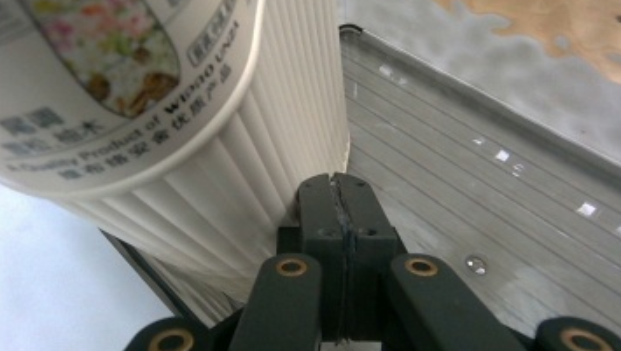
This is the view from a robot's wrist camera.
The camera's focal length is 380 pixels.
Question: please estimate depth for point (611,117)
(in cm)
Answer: 15.0 cm

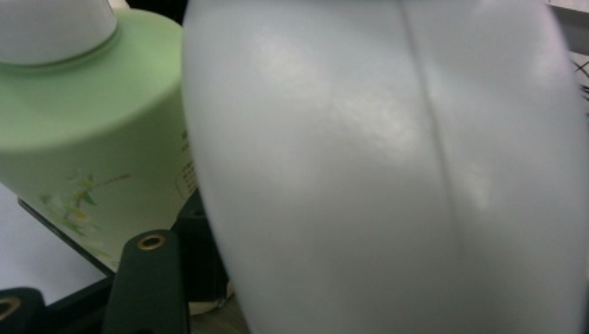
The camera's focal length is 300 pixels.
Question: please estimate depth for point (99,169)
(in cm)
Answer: 11.2 cm

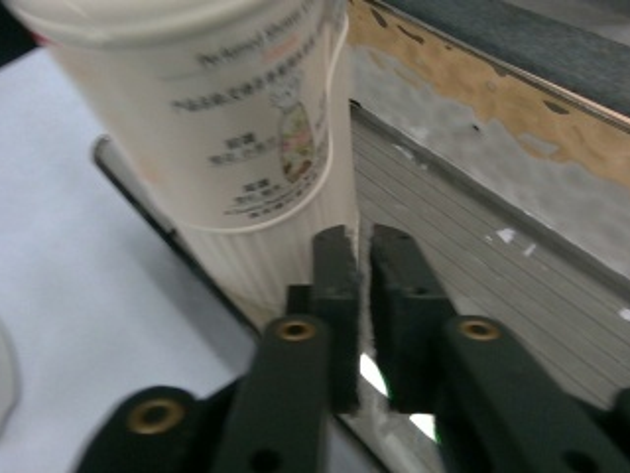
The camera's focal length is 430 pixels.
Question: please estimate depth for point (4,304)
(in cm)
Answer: 23.5 cm

